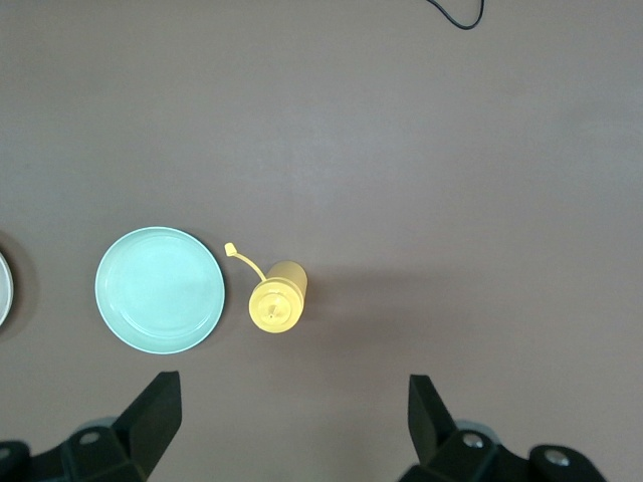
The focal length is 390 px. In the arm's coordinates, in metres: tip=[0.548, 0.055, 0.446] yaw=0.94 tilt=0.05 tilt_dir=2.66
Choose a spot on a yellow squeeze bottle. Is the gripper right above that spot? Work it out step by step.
Yellow squeeze bottle: pixel (277, 296)
Going straight down, the gripper lands at: (316, 260)
Gap right in the picture ≈ -0.042 m
Gap up in the picture ≈ -0.021 m
Picture right, in the arm's axes = (cos(yaw), sin(yaw)) = (cos(0.94), sin(0.94)) = (0.590, 0.808)
Picture up, in the arm's axes = (-sin(yaw), cos(yaw)) = (-0.808, 0.590)
Move = gap right * picture right + gap up * picture up = -0.042 * (0.590, 0.808) + (-0.021) * (-0.808, 0.590) = (-0.008, -0.046) m
New position = tip + move = (0.548, 0.055) + (-0.008, -0.046) = (0.540, 0.009) m
Length of the move = sqrt((-0.008)^2 + (-0.046)^2) = 0.047 m
Lined up (within 0.02 m)? 0.047 >= 0.02, so no
